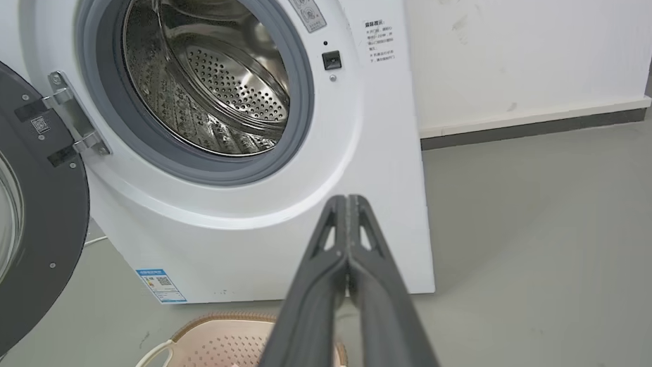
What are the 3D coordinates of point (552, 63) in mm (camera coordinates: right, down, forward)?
(623, -333, 920)

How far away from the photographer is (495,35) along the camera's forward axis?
35.64 inches

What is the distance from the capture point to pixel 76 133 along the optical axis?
54.9cm

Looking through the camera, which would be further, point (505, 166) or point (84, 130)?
point (505, 166)

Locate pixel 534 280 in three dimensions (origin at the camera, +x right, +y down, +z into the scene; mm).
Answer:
(406, 189, 651)

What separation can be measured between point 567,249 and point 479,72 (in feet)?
1.747

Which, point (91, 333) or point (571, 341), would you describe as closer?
point (571, 341)

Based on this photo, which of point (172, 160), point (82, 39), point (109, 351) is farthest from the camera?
point (109, 351)

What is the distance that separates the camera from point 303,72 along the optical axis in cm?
46.2

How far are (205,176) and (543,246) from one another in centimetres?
68.8

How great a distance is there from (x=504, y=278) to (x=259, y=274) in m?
0.487

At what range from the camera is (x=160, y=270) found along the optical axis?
72.7cm

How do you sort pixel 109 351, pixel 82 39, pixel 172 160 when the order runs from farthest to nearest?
pixel 109 351, pixel 172 160, pixel 82 39

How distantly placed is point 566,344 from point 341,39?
591 mm

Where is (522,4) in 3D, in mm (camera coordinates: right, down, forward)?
(501, -459, 857)

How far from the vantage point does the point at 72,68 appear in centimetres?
51.5

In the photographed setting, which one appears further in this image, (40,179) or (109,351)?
(109,351)

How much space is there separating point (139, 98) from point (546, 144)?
1052 millimetres

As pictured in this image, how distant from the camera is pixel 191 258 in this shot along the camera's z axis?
2.262ft

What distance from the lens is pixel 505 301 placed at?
63.2 centimetres

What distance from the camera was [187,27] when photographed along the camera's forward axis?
833mm

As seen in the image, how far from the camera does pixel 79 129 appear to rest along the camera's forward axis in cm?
55.3

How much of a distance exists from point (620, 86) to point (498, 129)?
34.5 cm
